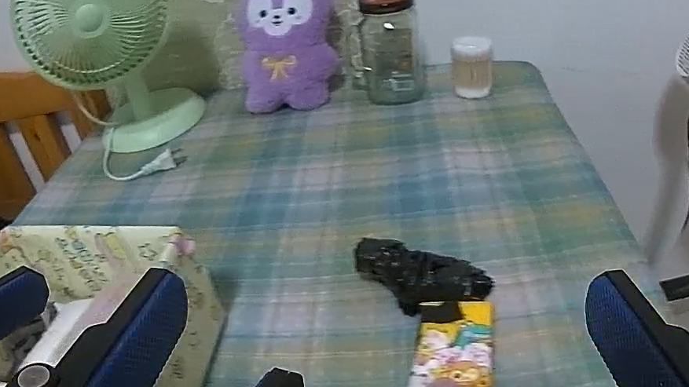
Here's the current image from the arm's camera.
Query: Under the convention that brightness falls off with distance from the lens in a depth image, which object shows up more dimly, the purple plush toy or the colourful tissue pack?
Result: The purple plush toy
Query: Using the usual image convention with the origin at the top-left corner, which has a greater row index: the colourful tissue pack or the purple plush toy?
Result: The colourful tissue pack
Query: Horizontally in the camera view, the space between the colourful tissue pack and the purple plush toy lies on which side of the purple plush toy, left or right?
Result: Right
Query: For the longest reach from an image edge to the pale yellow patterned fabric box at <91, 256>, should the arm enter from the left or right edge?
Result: Right
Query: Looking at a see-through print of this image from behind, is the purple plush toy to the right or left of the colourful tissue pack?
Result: Right
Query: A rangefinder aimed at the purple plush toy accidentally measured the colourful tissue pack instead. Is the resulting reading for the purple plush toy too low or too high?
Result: Too low
